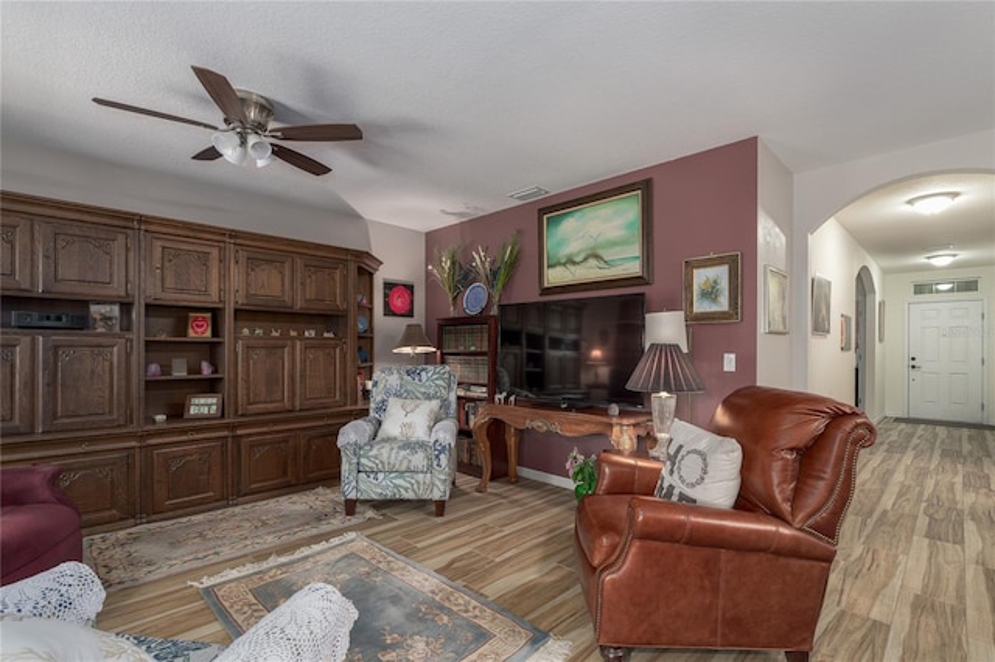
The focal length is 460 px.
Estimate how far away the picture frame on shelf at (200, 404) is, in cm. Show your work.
Endpoints: (184, 406), (222, 406)
Physical span: about 29.7 cm
Span in pixels = 222 - 184 = 38 px
Depth = focal length * physical span / span in pixels = 460 * 29.7 / 38 = 359.5 cm
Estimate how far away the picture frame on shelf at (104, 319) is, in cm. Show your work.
Endpoints: (89, 317), (120, 317)
Physical span: about 21.9 cm
Span in pixels = 120 - 89 = 31 px
Depth = focal length * physical span / span in pixels = 460 * 21.9 / 31 = 325.0 cm
